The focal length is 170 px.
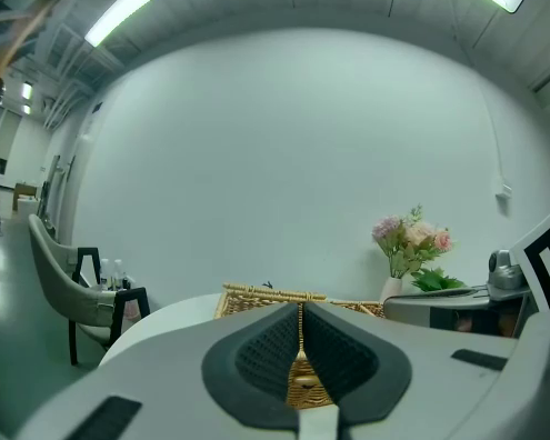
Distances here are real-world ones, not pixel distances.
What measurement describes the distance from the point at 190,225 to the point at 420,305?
0.804m

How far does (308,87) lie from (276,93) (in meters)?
0.155

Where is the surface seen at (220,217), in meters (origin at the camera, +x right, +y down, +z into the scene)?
(-0.225, -0.012, 0.692)

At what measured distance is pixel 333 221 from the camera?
57.4 cm

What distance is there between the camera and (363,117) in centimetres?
58.2

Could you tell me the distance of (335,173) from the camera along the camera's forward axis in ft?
1.939

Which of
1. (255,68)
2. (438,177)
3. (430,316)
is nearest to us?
(430,316)

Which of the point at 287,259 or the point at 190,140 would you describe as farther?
the point at 190,140

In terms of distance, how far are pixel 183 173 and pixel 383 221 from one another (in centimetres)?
86.5

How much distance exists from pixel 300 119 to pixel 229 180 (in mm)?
397

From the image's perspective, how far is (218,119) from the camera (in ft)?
2.503

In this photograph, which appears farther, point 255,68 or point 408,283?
point 255,68

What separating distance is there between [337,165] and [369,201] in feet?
0.606

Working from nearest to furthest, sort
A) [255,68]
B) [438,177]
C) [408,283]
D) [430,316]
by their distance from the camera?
[430,316] → [408,283] → [438,177] → [255,68]

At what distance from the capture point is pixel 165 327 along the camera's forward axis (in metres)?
0.242

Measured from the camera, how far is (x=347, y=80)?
2.027ft

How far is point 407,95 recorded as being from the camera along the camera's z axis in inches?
21.10

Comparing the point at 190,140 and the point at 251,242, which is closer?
the point at 251,242

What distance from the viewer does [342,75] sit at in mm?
626

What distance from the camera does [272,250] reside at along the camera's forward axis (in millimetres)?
621

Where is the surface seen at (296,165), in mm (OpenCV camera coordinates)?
(79, -215, 633)

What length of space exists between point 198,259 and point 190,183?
0.345 meters

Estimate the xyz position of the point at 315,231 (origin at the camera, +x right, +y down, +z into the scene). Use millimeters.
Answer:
(142, 42, 588)
